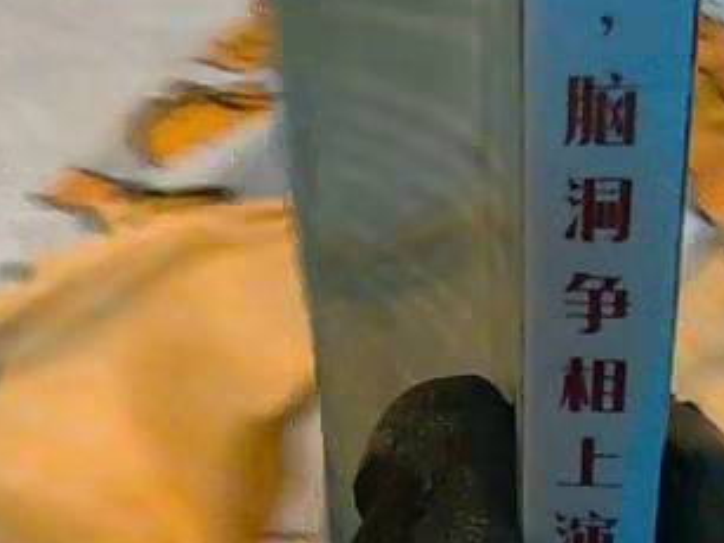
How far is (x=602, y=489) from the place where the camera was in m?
0.064

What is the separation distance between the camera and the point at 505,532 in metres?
0.066

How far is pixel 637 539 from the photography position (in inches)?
2.52

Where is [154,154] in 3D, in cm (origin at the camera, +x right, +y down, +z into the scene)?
(-12.6, -7.0, 61.8)

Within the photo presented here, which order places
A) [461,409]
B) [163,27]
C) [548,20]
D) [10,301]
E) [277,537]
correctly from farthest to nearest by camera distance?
[163,27] > [10,301] > [277,537] > [461,409] > [548,20]

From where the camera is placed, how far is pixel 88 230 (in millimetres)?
518

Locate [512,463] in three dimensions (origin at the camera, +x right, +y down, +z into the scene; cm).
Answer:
(1.2, 1.5, 7.4)

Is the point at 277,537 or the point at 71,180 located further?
the point at 71,180

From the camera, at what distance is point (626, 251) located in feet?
0.200

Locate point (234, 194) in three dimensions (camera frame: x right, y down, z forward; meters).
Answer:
(-0.067, -0.040, 0.531)

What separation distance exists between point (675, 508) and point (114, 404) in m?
0.312

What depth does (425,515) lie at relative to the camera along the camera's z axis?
0.224 feet

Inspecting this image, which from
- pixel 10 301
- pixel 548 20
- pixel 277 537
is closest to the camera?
pixel 548 20

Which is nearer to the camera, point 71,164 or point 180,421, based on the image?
point 180,421

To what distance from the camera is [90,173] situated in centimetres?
61.0

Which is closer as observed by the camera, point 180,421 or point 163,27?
point 180,421

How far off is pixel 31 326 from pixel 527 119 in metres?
0.363

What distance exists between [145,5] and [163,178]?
18.40 inches

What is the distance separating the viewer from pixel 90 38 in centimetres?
88.8

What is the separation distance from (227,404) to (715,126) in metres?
0.396

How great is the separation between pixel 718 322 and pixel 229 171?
275 mm

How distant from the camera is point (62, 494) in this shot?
1.123 feet
